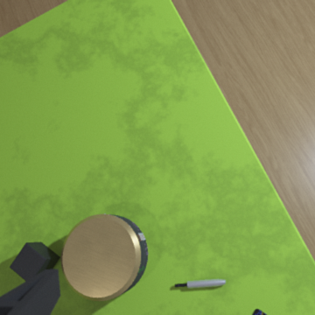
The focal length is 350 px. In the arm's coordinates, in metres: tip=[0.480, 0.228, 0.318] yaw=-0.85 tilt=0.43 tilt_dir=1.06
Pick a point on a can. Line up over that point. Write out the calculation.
Can: at (104, 256)
Where the gripper would land: (228, 248)
Offset right in the picture ≈ -0.121 m
Offset up in the picture ≈ -0.007 m
Picture right, in the arm's axes = (cos(yaw), sin(yaw)) = (cos(-0.85), sin(-0.85)) = (0.660, -0.751)
Picture up, in the arm's axes = (-sin(yaw), cos(yaw)) = (0.751, 0.660)
Move = offset right × picture right + offset up × picture up = -0.121 × (0.660, -0.751) + (-0.007) × (0.751, 0.660) = (-0.085, 0.086) m
Goal = tip + move = (0.480, 0.228) + (-0.085, 0.086) = (0.395, 0.314) m
Length of the move = √((-0.085)² + 0.086²) = 0.121 m
Lined up before moving (within 0.02 m)? 0.121 ≥ 0.02, so no
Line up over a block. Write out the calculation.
Block: at (33, 260)
Where the gripper would land: (228, 248)
Offset right in the picture ≈ -0.200 m
Offset up in the picture ≈ -0.012 m
Picture right, in the arm's axes = (cos(yaw), sin(yaw)) = (cos(-0.85), sin(-0.85)) = (0.660, -0.751)
Picture up, in the arm's axes = (-sin(yaw), cos(yaw)) = (0.751, 0.660)
Move = offset right × picture right + offset up × picture up = -0.200 × (0.660, -0.751) + (-0.012) × (0.751, 0.660) = (-0.141, 0.142) m
Goal = tip + move = (0.480, 0.228) + (-0.141, 0.142) = (0.339, 0.370) m
Length of the move = √((-0.141)² + 0.142²) = 0.200 m
Lined up before moving (within 0.02 m)? 0.200 ≥ 0.02, so no
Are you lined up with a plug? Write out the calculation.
Plug: at (202, 283)
Where the gripper would land: (228, 248)
Offset right in the picture ≈ -0.026 m
Offset up in the picture ≈ -0.034 m
Picture right, in the arm's axes = (cos(yaw), sin(yaw)) = (cos(-0.85), sin(-0.85)) = (0.660, -0.751)
Picture up, in the arm's axes = (-sin(yaw), cos(yaw)) = (0.751, 0.660)
Move = offset right × picture right + offset up × picture up = -0.026 × (0.660, -0.751) + (-0.034) × (0.751, 0.660) = (-0.043, -0.003) m
Goal = tip + move = (0.480, 0.228) + (-0.043, -0.003) = (0.437, 0.225) m
Length of the move = √((-0.043)² + (-0.003)²) = 0.043 m
Lined up (within 0.02 m)? 0.043 ≥ 0.02, so no
